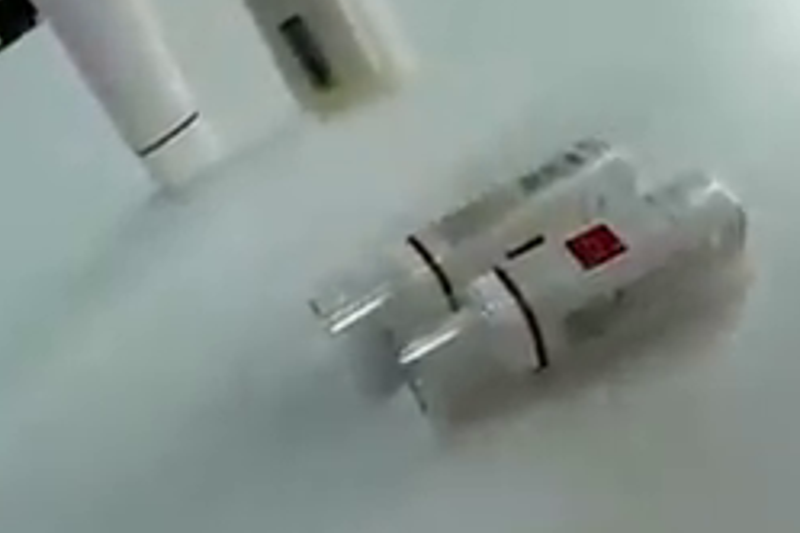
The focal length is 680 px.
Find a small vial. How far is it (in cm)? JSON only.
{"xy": [660, 258], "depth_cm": 19.7}
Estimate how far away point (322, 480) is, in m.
0.21
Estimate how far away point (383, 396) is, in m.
0.22
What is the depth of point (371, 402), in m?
0.22
